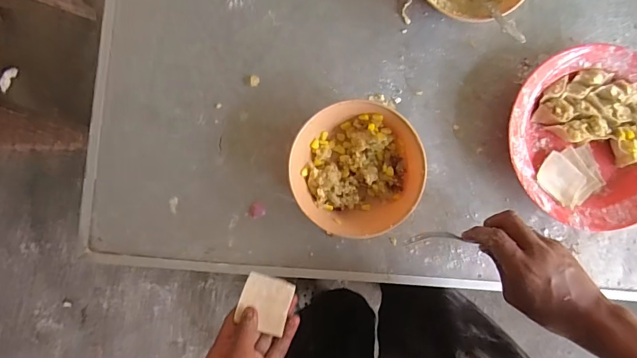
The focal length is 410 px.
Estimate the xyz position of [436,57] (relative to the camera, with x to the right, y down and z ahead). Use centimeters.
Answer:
(14.1, -14.5, 47.3)

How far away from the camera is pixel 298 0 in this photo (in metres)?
0.480

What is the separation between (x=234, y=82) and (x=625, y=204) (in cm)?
48.1

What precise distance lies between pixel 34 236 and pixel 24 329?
261 millimetres

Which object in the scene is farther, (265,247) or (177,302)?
(177,302)

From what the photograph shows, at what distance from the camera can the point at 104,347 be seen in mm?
1254

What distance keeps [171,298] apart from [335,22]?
1037 millimetres

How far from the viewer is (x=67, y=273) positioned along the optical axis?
1.253m

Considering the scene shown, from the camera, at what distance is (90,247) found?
492 millimetres

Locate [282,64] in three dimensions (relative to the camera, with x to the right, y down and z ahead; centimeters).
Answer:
(-4.0, -13.5, 48.5)

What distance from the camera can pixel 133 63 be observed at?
19.30 inches

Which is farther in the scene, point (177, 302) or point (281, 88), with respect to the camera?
point (177, 302)

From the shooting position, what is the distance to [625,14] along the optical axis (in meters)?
0.462

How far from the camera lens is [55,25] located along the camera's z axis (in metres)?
1.239

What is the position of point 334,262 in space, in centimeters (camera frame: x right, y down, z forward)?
(2.0, 9.8, 48.8)

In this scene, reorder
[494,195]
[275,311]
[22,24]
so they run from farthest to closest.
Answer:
[22,24] → [494,195] → [275,311]

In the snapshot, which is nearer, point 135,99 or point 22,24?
point 135,99

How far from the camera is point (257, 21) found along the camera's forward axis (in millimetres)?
487

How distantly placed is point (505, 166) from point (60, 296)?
4.213ft

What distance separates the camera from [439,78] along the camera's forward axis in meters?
0.473

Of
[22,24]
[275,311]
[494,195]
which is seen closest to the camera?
[275,311]

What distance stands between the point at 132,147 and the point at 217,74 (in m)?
0.128

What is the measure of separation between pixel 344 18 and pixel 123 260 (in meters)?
0.375
